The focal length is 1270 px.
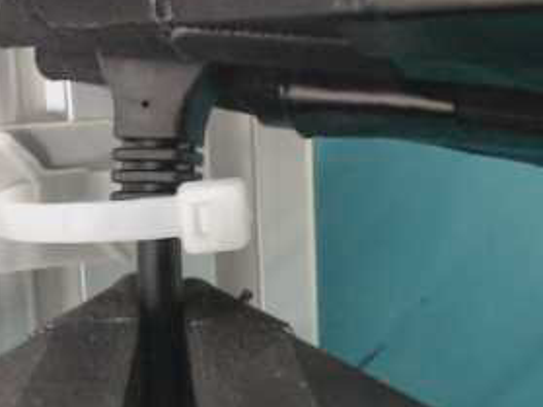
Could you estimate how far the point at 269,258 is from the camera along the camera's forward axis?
19.6cm

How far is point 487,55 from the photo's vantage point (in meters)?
0.108

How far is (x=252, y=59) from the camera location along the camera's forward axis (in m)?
0.122

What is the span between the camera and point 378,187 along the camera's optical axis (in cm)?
24.0

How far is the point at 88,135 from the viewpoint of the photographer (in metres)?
0.172

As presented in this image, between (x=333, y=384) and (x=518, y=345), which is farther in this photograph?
(x=518, y=345)

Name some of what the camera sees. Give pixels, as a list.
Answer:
- usb cable [160,265]

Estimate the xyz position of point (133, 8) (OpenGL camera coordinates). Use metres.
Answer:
(-0.013, 0.019, -0.123)

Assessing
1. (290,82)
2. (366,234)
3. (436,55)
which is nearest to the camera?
(436,55)

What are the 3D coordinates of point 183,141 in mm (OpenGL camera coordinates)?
(-9, 6, -132)

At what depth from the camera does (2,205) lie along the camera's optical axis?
0.153 metres

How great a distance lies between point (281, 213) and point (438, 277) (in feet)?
0.210

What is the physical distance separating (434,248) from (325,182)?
0.029m

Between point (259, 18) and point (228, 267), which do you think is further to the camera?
point (228, 267)

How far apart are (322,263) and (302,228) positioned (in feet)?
0.126

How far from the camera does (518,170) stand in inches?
10.10

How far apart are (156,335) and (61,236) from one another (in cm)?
1.8

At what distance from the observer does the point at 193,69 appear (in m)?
0.128
